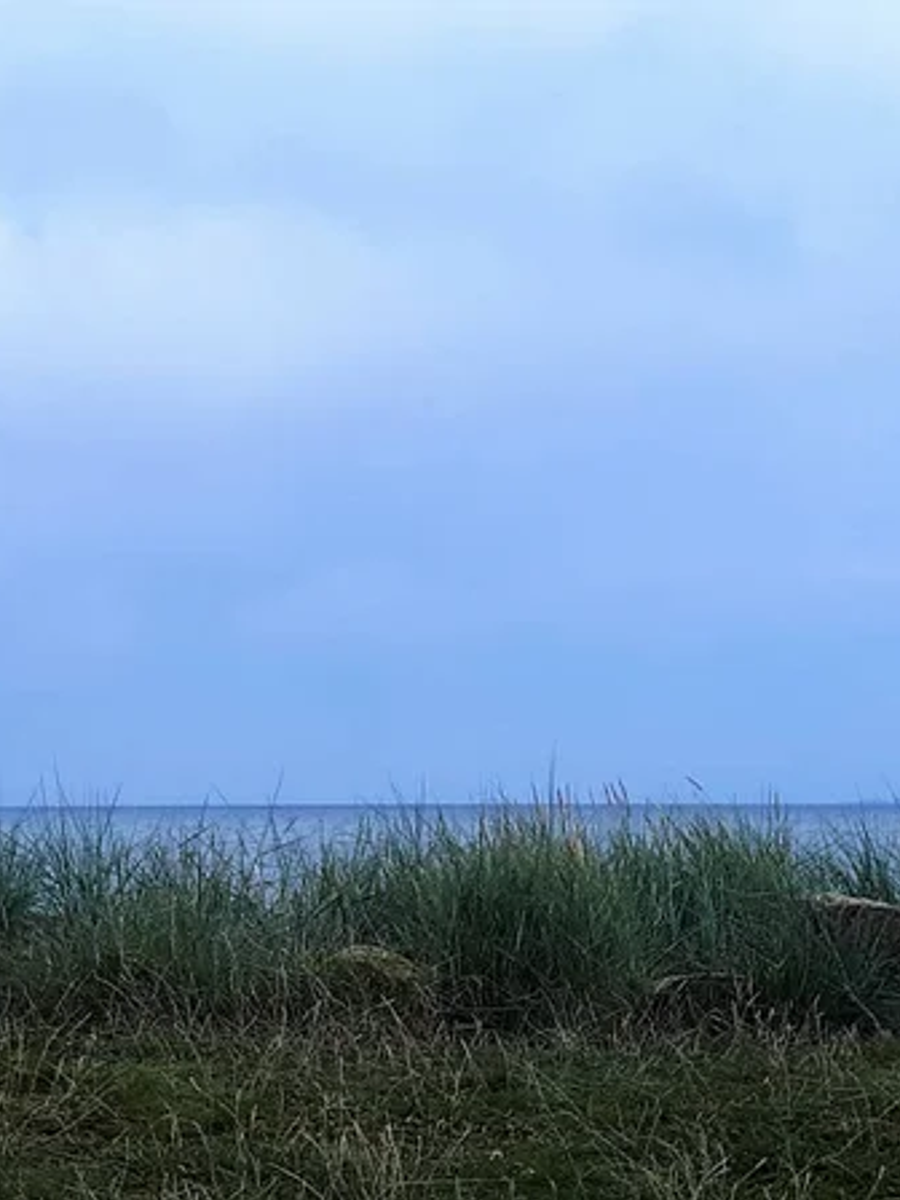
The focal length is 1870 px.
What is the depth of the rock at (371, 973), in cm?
687.1
